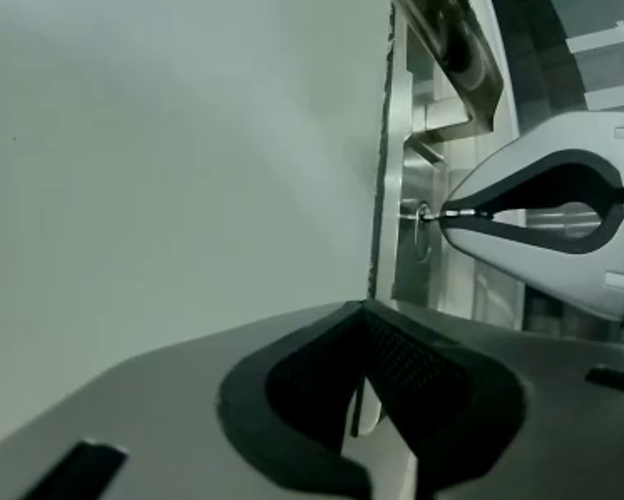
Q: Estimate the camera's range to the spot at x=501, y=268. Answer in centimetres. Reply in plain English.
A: The spot at x=501, y=268 sits about 10.6cm away.
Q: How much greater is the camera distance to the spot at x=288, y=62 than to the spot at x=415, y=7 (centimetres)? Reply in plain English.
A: 4.2cm, approximately.
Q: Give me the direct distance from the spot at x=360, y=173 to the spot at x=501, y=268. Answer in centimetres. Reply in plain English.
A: Approximately 8.9cm.
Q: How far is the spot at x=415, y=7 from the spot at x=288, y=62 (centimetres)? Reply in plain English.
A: I get 6.1cm.
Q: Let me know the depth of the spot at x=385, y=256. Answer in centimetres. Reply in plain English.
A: The camera is 14.3cm from the spot at x=385, y=256.
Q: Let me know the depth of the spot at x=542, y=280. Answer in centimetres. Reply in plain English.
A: 8.9cm.
